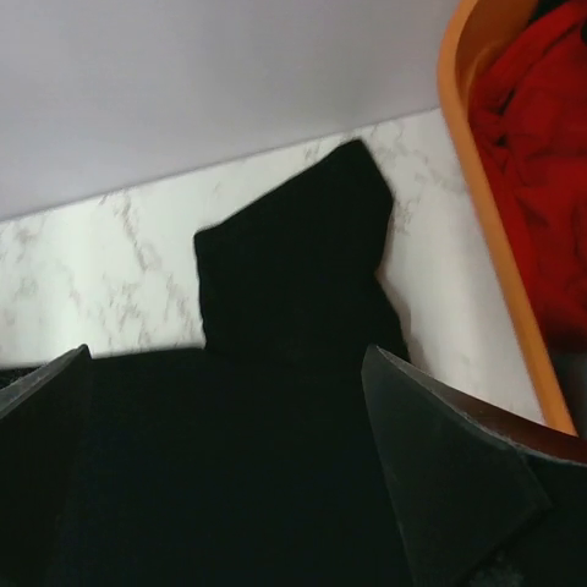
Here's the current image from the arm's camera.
In standard image coordinates, is the x value of the orange basket at (x=483, y=25) less than half the image width?
No.
If the wrist turned the camera toward the orange basket at (x=483, y=25), would it be turning right or left?
Right.
